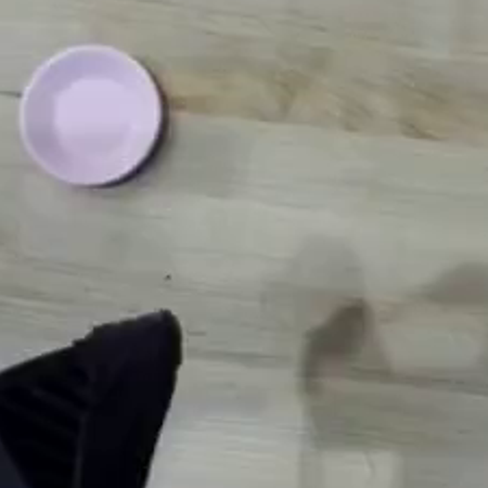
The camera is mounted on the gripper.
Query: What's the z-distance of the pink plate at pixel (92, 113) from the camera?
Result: roughly 44.7 cm
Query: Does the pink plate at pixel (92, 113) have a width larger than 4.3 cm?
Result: yep
